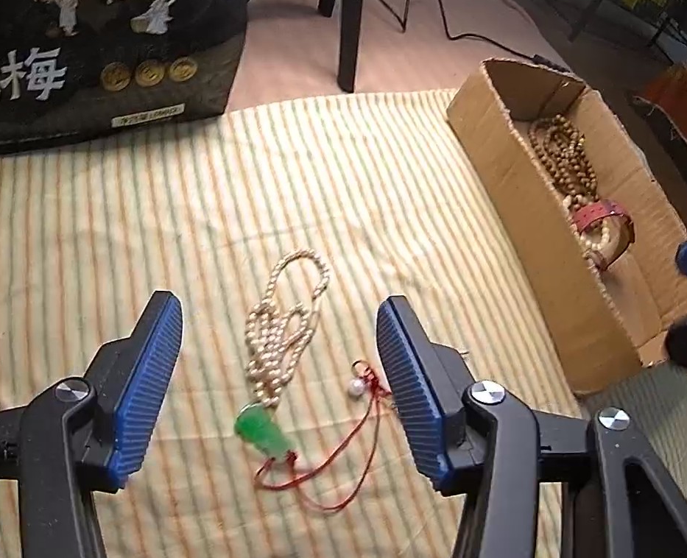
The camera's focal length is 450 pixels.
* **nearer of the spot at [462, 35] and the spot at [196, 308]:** the spot at [196, 308]
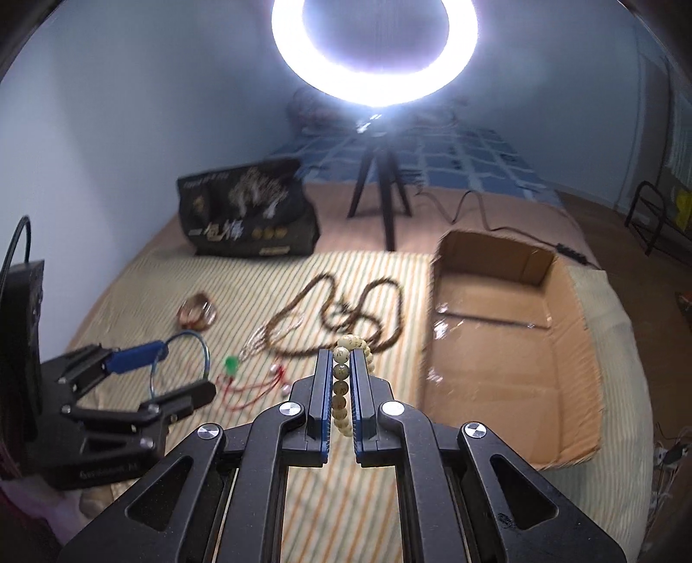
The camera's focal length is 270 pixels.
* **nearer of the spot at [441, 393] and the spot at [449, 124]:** the spot at [441, 393]
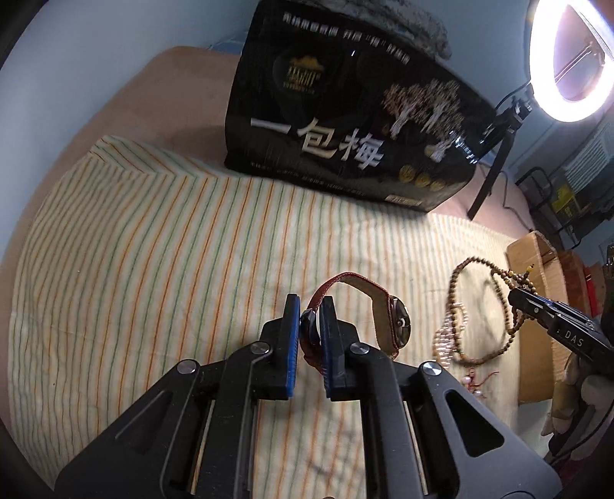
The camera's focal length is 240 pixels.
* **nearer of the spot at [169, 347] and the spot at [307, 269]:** the spot at [169, 347]
